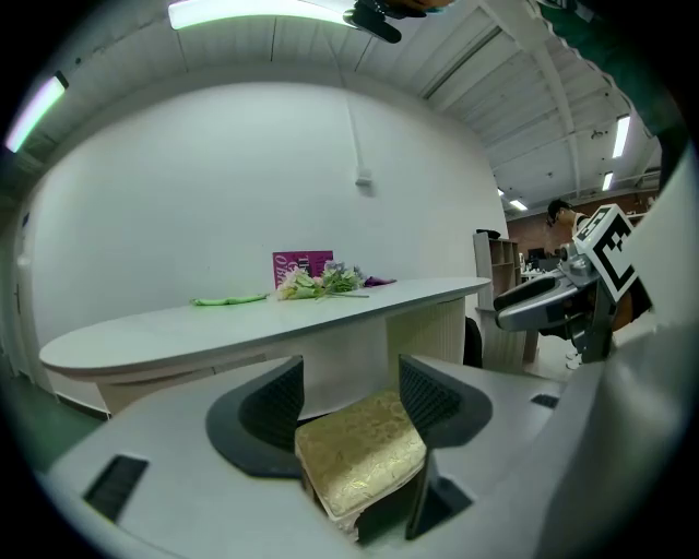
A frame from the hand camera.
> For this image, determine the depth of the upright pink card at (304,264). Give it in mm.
602
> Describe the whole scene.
A fisheye view looks past two dark gripper fingers toward a long white counter with rounded ends, set against a plain white wall. Flowers and an upright pink-purple item with lettering rest on the counter, and a gold patterned seat or cushion sits below, between the fingers. On the right, a person in a dark cap stands behind a device with a black-and-white square marker, under bright ceiling lights.
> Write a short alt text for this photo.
Gripper camera view of flowers on a white counter
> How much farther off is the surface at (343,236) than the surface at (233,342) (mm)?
605
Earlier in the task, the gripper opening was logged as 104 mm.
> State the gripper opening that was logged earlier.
The gripper opening was logged as 104 mm.
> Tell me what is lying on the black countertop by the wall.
The countertop is white; flowers are lying on it.
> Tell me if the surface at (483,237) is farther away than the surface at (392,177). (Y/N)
Y
